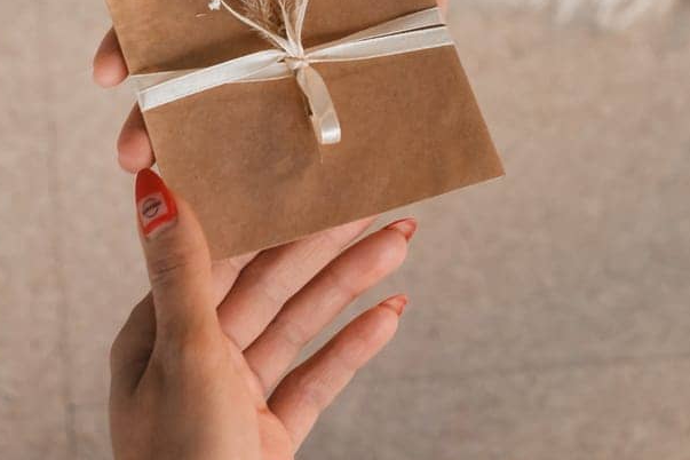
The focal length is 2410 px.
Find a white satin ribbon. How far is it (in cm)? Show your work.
Pixel: (301, 65)
Edge pixels: (140, 98), (451, 39)
Size in the image = sqrt((451 - 140)**2 + (98 - 39)**2) = 317 px
Actual size ~ 12.2 cm
Depth = focal length * actual size / size in the image = 2410 * 12.2 / 317 = 92.8 cm
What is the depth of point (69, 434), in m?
1.225
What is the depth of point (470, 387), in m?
1.249
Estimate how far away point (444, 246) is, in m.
1.285
